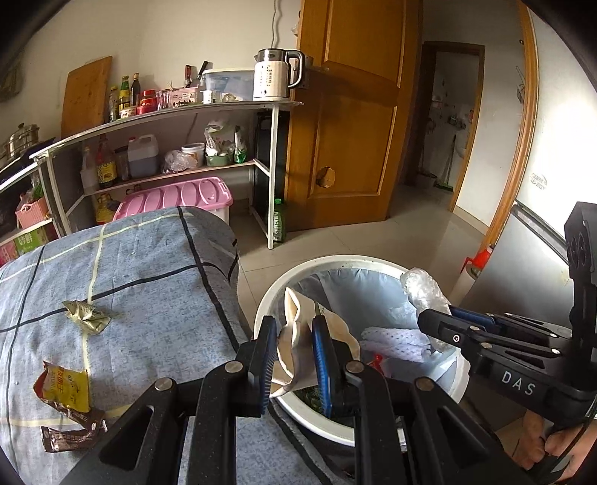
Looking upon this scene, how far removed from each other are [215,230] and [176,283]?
0.231 metres

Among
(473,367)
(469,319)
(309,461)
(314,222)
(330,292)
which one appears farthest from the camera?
(314,222)

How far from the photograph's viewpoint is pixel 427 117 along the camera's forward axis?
7.506 ft

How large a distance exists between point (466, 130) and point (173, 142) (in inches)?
146.18

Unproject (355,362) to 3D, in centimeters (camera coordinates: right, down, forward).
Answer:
(2.1, 4.3, 7.4)

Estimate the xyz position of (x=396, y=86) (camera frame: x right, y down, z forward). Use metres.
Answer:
(0.575, -0.935, 1.054)

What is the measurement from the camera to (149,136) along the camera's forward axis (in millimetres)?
891

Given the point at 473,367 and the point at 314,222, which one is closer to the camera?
the point at 473,367

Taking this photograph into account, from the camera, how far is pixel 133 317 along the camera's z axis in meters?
0.189

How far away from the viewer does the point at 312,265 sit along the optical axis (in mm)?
293

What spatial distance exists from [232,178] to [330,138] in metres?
0.596

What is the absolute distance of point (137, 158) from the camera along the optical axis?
89.3 cm

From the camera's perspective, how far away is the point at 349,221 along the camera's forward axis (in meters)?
1.483

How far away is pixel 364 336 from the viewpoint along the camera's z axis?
303 millimetres

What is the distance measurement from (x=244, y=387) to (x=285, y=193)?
47.22 inches

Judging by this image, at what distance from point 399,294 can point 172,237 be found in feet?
1.140

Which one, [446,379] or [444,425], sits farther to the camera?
[446,379]

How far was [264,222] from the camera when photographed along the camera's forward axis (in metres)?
1.282

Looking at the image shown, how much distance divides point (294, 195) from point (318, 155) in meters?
0.250

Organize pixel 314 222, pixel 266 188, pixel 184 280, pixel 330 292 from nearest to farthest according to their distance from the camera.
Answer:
pixel 184 280, pixel 330 292, pixel 266 188, pixel 314 222

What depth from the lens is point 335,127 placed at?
1103 millimetres

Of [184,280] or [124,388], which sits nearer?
[124,388]

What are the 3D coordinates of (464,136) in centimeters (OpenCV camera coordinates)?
(250.0, -166.9, 256.7)
